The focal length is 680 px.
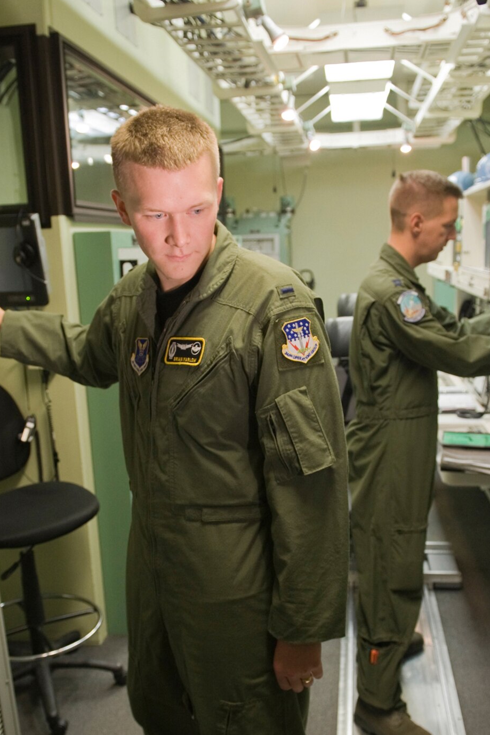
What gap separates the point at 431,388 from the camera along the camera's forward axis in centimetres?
227

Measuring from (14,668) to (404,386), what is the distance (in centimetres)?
194

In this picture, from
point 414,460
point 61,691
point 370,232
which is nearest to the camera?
point 414,460

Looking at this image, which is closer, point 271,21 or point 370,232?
point 271,21

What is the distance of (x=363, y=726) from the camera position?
2.28m

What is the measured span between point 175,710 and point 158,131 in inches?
50.2

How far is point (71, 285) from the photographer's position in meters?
2.75

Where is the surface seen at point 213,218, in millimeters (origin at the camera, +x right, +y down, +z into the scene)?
(-61, -282, 1325)

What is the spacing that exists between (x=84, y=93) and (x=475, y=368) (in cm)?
222

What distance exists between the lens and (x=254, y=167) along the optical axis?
8034 millimetres

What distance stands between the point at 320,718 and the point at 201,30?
2824 mm

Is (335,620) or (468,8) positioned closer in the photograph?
(335,620)

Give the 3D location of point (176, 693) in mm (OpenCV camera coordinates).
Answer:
(-160, 757, 1517)

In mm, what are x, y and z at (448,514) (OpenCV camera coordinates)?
(1314, 954, 4329)

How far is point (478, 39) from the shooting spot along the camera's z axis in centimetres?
327

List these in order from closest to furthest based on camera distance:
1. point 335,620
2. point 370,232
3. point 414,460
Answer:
point 335,620
point 414,460
point 370,232

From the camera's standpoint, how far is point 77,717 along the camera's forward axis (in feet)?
8.12

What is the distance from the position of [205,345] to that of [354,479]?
1.18 metres

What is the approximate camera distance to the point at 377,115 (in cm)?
476

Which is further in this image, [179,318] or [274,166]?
[274,166]

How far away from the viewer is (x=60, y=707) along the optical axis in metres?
2.55

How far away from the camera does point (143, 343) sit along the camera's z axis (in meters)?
1.43

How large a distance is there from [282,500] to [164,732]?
79 centimetres
